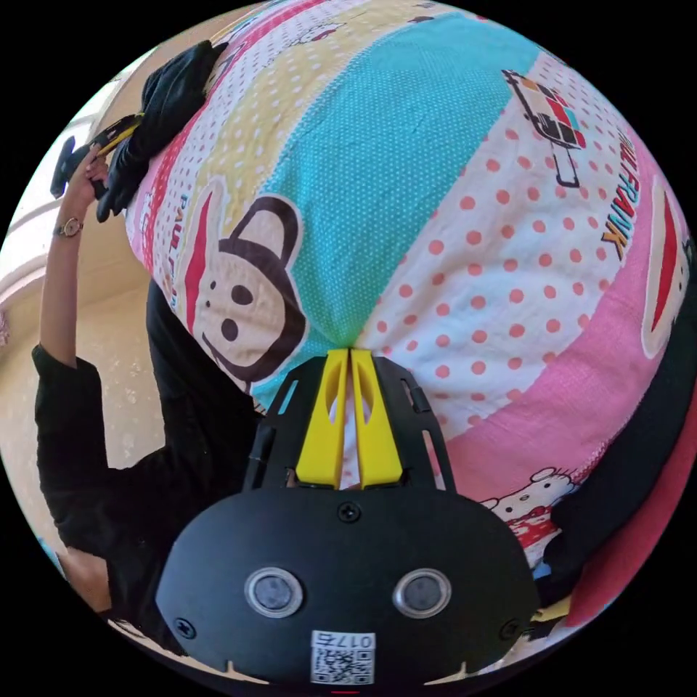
1. From the bedsheet near [406, 181], how far is pixel [462, 276]?
[A] 6 cm
[B] 11 cm
A
2. How do the bedsheet near [406, 181] and pixel [321, 325] compare, which is closer to the camera?
[A] the bedsheet near [406, 181]
[B] pixel [321, 325]
A
3. What's the camera's distance to pixel [462, 276]?
[A] 5 cm
[B] 10 cm
[C] 7 cm
B
4. Depth to pixel [464, 246], please.
[A] 18 cm
[B] 9 cm
B
5. how much further is pixel [193, 404] than pixel [461, 382] from the cam
[A] 12 cm
[B] 25 cm
B
6. Depth to pixel [361, 171], please.
[A] 23 cm
[B] 14 cm
[C] 9 cm
C
7. what depth is pixel [236, 230] at
[A] 23 cm
[B] 9 cm
[C] 6 cm
[D] 14 cm
D
8. Could you work out the distance between pixel [461, 382] and pixel [236, 230]?
[A] 90 cm
[B] 10 cm
[C] 21 cm
[D] 43 cm
C
